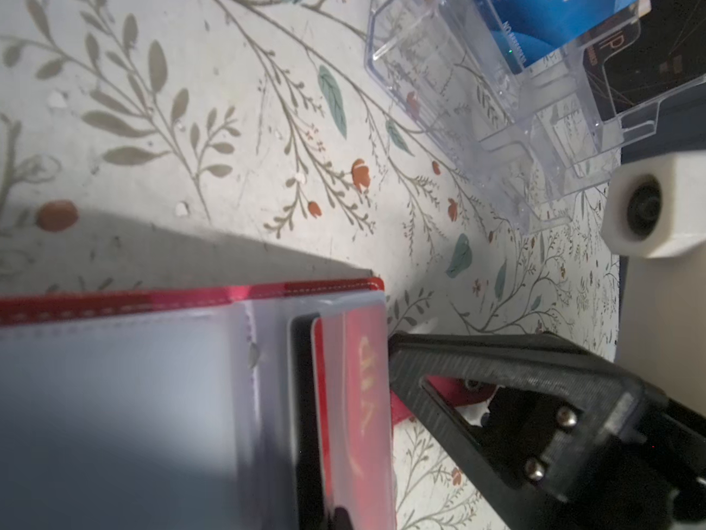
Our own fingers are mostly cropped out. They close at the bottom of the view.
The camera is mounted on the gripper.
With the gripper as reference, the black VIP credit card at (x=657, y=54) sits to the right.
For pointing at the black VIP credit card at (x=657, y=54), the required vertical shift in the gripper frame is up.
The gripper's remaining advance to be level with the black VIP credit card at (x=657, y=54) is 17.9 centimeters.
